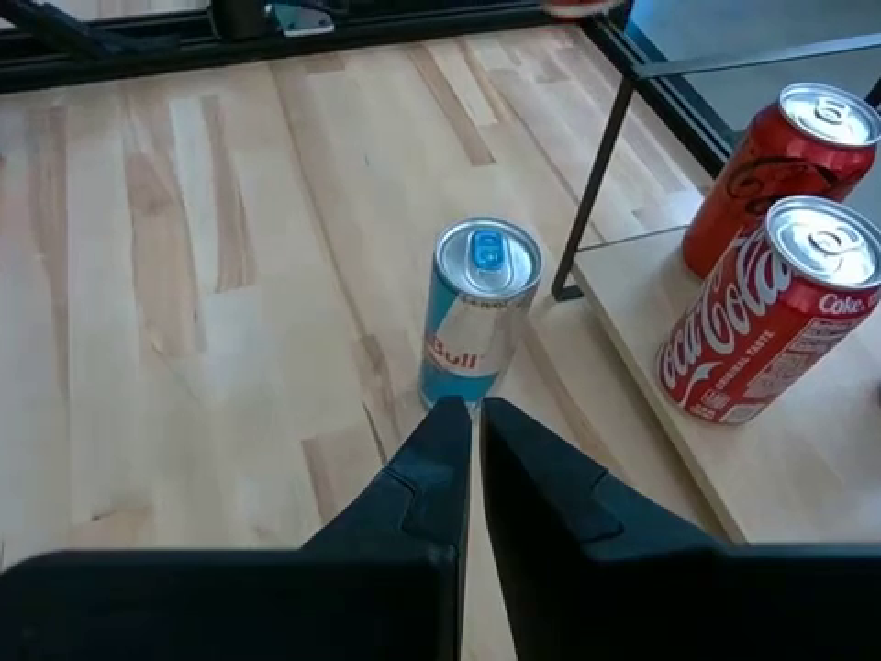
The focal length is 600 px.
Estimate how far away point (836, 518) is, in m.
0.313
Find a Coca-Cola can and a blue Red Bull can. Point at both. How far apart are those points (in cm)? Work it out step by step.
Coca-Cola can: at (790, 294), depth ≈ 25.2 cm
Blue Red Bull can: at (489, 263), depth ≈ 28.3 cm
Offset in the image plane ≈ 12.6 cm
Depth offset = 28.3 − 25.2 = 3.1 cm
Distance = √(offset in the image plane² + depth offset²) = √(12.6² + 3.1²) = 13.0 cm
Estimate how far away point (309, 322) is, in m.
0.417
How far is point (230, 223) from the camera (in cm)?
46.5
